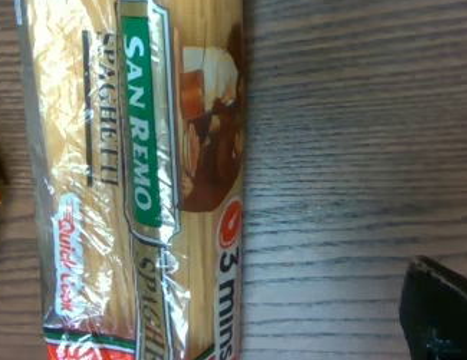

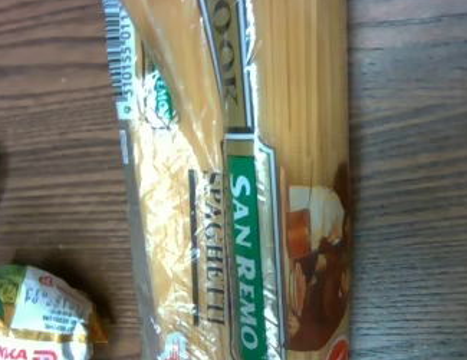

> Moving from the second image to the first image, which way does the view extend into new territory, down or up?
down
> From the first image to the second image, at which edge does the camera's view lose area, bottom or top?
bottom
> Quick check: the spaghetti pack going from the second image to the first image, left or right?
left
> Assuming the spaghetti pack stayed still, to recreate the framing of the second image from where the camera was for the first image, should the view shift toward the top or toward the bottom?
toward the top
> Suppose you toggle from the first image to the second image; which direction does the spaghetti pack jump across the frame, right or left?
right
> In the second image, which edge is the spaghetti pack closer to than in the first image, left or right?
right
